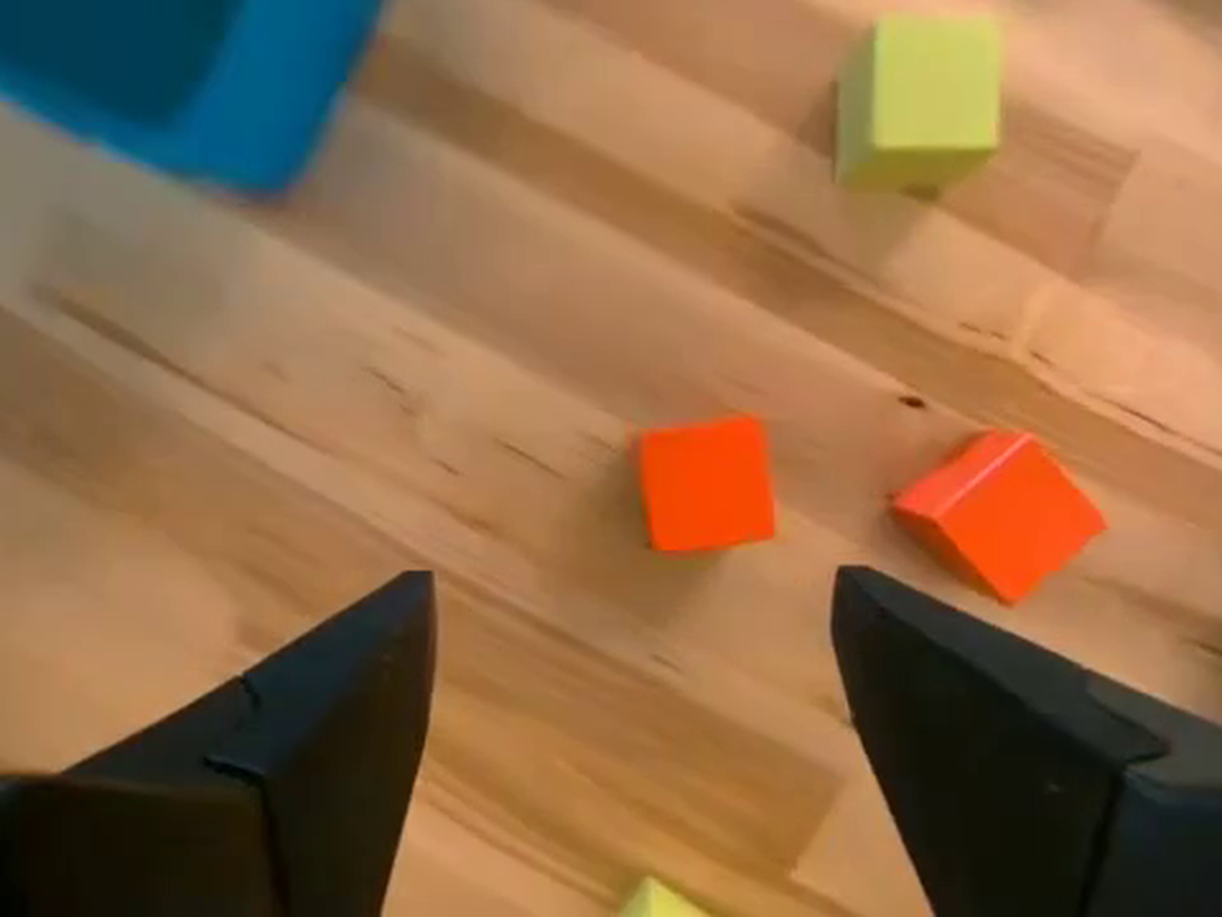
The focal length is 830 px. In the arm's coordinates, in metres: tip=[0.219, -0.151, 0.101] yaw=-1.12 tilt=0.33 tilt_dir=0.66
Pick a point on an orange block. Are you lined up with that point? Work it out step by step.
Orange block: pixel (999, 513)
Spot straight below the gripper: (632, 514)
Gap right in the image ≈ 0.087 m
Gap up in the image ≈ 0.005 m
Image right, in the arm's axes = (cos(yaw), sin(yaw)) = (cos(-1.12), sin(-1.12)) = (0.436, -0.900)
Image up, in the arm's axes = (-sin(yaw), cos(yaw)) = (0.900, 0.436)
Move = gap right × image right + gap up × image up = 0.087 × (0.436, -0.900) + 0.005 × (0.900, 0.436) = (0.042, -0.076) m
New position = tip + move = (0.219, -0.151) + (0.042, -0.076) = (0.261, -0.227) m
Length of the move = √(0.042² + (-0.076)²) = 0.087 m
Lined up (within 0.02 m)? 0.087 ≥ 0.02, so no
